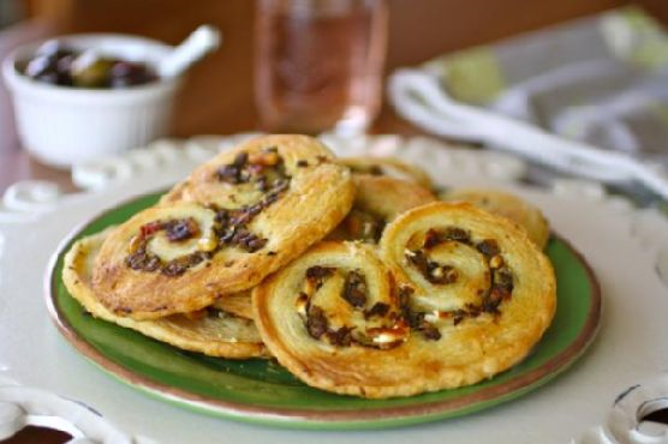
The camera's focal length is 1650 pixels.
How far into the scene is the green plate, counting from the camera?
approx. 588 millimetres
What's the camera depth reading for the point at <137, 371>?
approx. 592 millimetres
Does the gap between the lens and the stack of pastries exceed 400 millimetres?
yes
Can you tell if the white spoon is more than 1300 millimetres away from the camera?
no
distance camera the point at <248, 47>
approx. 1093 millimetres
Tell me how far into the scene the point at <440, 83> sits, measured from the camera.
approx. 964 millimetres
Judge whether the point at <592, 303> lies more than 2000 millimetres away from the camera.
no
